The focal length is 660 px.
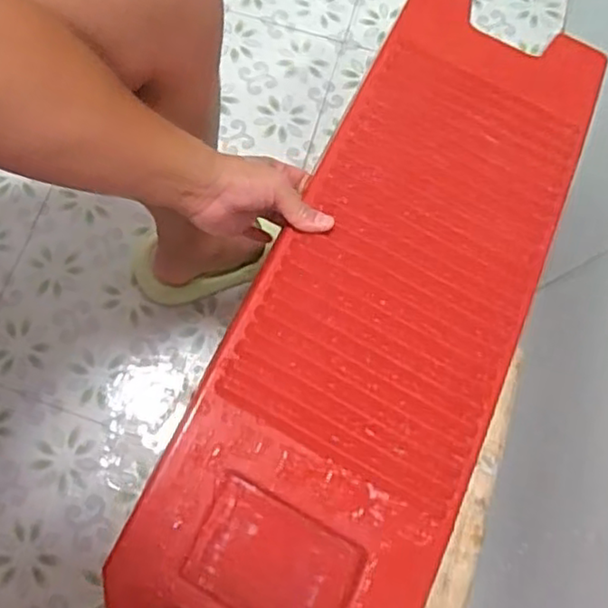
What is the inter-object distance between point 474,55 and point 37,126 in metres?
0.427

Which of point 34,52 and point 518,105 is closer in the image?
point 34,52

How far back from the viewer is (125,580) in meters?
0.452

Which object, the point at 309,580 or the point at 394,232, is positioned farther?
the point at 394,232

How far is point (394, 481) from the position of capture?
49.4 cm

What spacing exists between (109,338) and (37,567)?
0.251 m

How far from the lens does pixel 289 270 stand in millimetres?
518

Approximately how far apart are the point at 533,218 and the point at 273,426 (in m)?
0.278

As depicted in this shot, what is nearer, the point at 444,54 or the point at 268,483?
the point at 268,483

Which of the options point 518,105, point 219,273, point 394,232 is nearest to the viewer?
point 394,232

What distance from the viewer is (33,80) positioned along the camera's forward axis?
32.9 centimetres

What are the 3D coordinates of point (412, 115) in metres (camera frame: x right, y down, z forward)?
(0.092, -0.165, 0.581)

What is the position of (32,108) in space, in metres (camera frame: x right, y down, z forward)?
(-0.150, -0.108, 0.338)

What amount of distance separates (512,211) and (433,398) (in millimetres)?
175

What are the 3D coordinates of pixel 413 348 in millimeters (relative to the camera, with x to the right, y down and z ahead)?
(78, 31, 522)

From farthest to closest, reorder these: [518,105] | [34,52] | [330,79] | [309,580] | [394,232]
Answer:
[330,79]
[518,105]
[394,232]
[309,580]
[34,52]

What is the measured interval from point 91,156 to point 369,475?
289 mm

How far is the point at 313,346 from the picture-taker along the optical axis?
505 mm

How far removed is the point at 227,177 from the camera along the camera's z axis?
0.486m

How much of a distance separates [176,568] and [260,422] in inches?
4.34

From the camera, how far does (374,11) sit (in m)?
0.955

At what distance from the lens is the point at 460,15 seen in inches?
25.06

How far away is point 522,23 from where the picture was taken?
0.997 m
